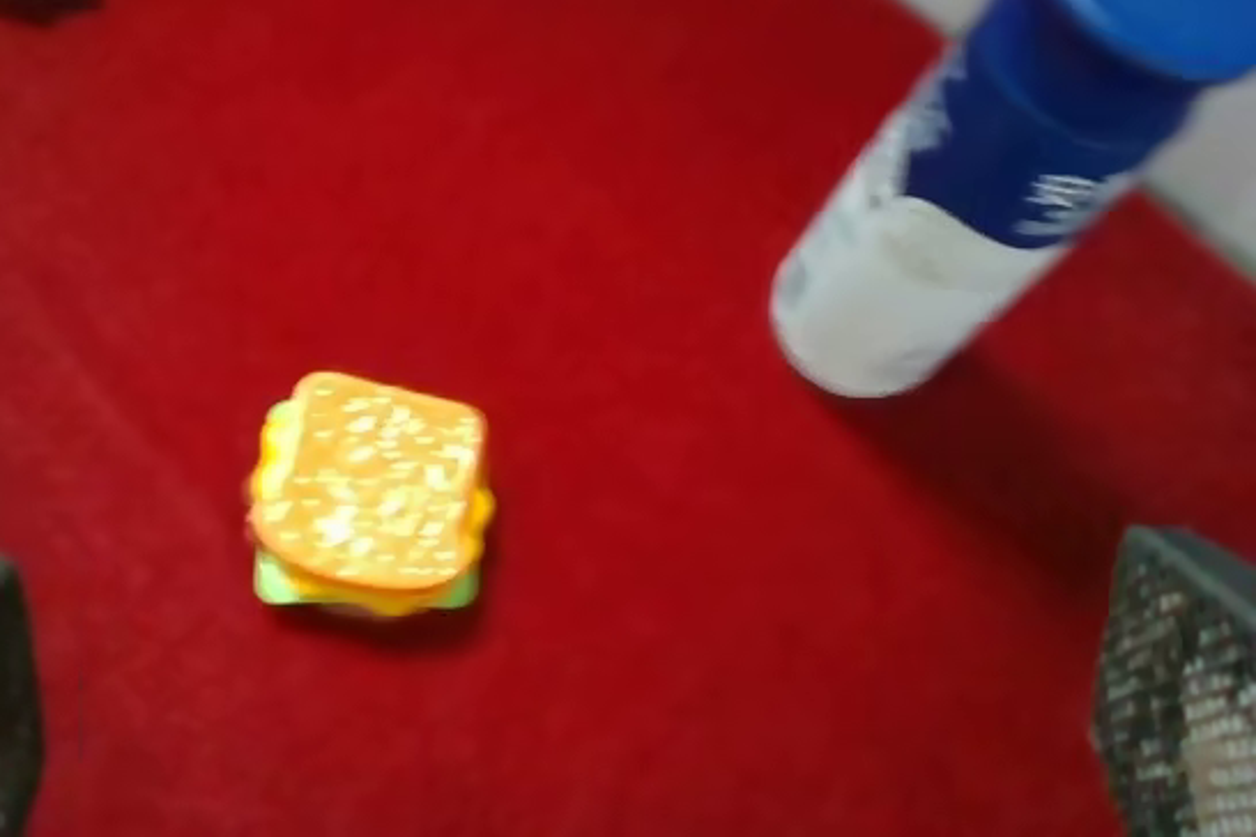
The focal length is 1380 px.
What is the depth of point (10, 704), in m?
0.121
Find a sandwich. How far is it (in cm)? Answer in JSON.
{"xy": [369, 490], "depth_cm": 33.8}
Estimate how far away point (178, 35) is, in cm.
41.5
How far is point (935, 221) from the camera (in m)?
0.318
